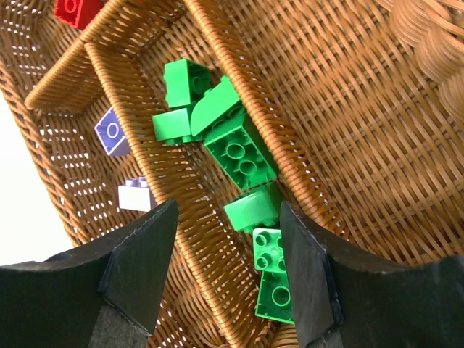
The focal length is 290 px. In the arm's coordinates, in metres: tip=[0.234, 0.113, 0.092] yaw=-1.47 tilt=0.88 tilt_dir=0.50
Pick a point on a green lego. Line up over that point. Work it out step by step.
Green lego: pixel (257, 208)
Where the gripper would land: (258, 195)
Error right in the image ~ 0.000 m
Error up in the image ~ -0.008 m
Image right, in the arm's axes = (cos(yaw), sin(yaw)) = (cos(-1.47), sin(-1.47)) = (0.101, -0.995)
Image up, in the arm's axes = (-sin(yaw), cos(yaw)) = (0.995, 0.101)
Move = error right * image right + error up * image up = 0.000 * (0.101, -0.995) + (-0.008) * (0.995, 0.101) = (-0.008, -0.001) m
Target = tip + move = (0.234, 0.113) + (-0.008, -0.001) = (0.226, 0.112) m
Length of the move = sqrt((-0.008)**2 + (-0.001)**2) = 0.008 m
Lined up before moving (within 0.02 m)? 0.008 < 0.02, so yes
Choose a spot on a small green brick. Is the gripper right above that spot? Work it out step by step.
Small green brick: pixel (274, 301)
Where the gripper would land: (258, 195)
Error right in the image ~ 0.012 m
Error up in the image ~ -0.070 m
Image right, in the arm's axes = (cos(yaw), sin(yaw)) = (cos(-1.47), sin(-1.47)) = (0.101, -0.995)
Image up, in the arm's axes = (-sin(yaw), cos(yaw)) = (0.995, 0.101)
Move = error right * image right + error up * image up = 0.012 * (0.101, -0.995) + (-0.070) * (0.995, 0.101) = (-0.068, -0.019) m
Target = tip + move = (0.234, 0.113) + (-0.068, -0.019) = (0.166, 0.094) m
Length of the move = sqrt((-0.068)**2 + (-0.019)**2) = 0.071 m
Lined up (within 0.02 m)? 0.071 >= 0.02, so no
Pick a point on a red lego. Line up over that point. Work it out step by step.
Red lego: pixel (76, 14)
Where the gripper would land: (258, 195)
Error right in the image ~ -0.175 m
Error up in the image ~ 0.150 m
Image right, in the arm's axes = (cos(yaw), sin(yaw)) = (cos(-1.47), sin(-1.47)) = (0.101, -0.995)
Image up, in the arm's axes = (-sin(yaw), cos(yaw)) = (0.995, 0.101)
Move = error right * image right + error up * image up = -0.175 * (0.101, -0.995) + 0.150 * (0.995, 0.101) = (0.132, 0.189) m
Target = tip + move = (0.234, 0.113) + (0.132, 0.189) = (0.366, 0.302) m
Length of the move = sqrt(0.132**2 + 0.189**2) = 0.231 m
Lined up before moving (within 0.02 m)? 0.231 >= 0.02, so no
